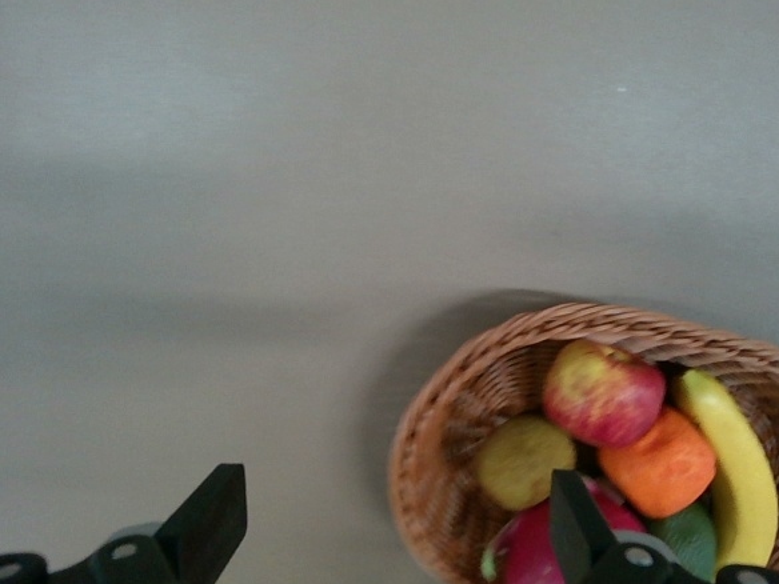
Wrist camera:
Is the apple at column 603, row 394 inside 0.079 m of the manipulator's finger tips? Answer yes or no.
No
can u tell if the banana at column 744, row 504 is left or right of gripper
right
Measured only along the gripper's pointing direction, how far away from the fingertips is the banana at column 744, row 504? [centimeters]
18.0
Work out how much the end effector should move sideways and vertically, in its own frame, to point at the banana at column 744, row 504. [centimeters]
right: 22.6 and down: 9.2
